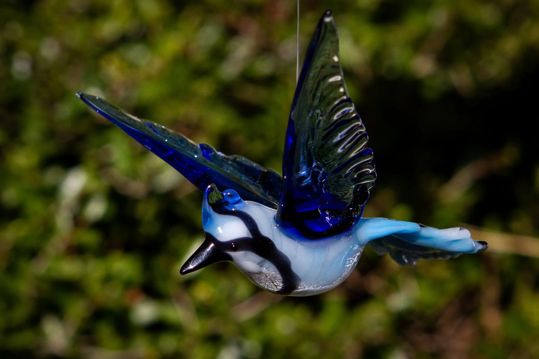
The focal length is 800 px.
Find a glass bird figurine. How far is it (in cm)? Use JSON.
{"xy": [300, 201], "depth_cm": 23.5}
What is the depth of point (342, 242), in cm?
24.7
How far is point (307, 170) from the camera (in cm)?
23.0
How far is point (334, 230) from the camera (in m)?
0.244
